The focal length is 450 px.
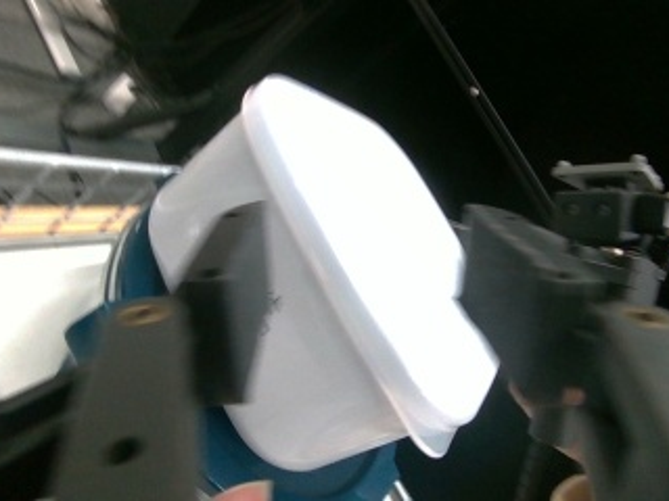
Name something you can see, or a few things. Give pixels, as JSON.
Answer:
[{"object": "white container", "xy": [343, 282]}]

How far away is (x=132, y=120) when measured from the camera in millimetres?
1439

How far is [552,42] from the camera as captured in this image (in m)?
1.12

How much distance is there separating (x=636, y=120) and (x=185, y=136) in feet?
4.08

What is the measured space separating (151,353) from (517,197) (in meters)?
1.27

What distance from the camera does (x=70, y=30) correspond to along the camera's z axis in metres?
1.54

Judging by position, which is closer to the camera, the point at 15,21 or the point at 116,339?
the point at 116,339

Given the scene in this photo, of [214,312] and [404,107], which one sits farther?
[404,107]

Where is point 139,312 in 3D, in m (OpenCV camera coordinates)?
(-0.033, 0.010, 0.075)

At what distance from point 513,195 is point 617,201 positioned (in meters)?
1.02

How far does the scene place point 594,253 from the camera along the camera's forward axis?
25.1cm

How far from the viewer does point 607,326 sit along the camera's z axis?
69 mm

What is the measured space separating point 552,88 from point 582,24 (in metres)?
0.16

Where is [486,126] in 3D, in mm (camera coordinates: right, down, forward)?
(406, -334, 1210)

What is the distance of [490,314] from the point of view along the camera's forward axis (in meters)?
0.10

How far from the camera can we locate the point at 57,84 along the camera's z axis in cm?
144.4

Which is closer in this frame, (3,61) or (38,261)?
(38,261)

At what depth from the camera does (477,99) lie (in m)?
1.20
